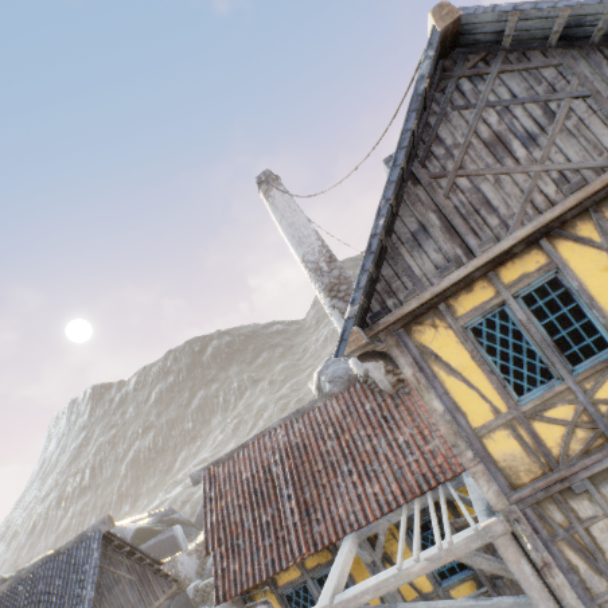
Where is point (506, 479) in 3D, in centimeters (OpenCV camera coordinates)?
(278, 244, 582)

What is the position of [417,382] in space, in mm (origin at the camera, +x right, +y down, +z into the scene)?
(1659, 1183, 6293)

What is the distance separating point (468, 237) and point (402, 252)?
894 millimetres

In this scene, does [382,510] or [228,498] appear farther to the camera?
[228,498]

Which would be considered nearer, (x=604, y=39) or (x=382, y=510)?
(x=604, y=39)

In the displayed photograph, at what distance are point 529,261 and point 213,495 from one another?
9756 mm

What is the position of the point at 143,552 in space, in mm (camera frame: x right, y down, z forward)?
(-5103, 7893, 12916)

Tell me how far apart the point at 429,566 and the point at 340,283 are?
7234mm

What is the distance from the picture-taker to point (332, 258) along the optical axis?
39.5ft

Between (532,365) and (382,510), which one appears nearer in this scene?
(532,365)

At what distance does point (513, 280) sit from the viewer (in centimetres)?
613

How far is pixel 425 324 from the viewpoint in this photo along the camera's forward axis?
635 cm

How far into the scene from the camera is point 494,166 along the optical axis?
615 cm

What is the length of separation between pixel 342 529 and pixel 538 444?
16.1ft

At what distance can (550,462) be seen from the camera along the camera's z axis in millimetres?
5684

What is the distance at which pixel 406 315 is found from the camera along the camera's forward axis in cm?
635

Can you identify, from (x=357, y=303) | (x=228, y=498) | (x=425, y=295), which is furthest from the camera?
(x=228, y=498)

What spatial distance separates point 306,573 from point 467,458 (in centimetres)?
557

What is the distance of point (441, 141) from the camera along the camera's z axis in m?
6.37

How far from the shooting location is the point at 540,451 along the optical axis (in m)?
5.77

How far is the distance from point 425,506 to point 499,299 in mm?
4869

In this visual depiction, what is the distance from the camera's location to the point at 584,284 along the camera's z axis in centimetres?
590

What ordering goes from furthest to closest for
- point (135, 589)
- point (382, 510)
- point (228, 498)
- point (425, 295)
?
point (135, 589) > point (228, 498) > point (382, 510) > point (425, 295)
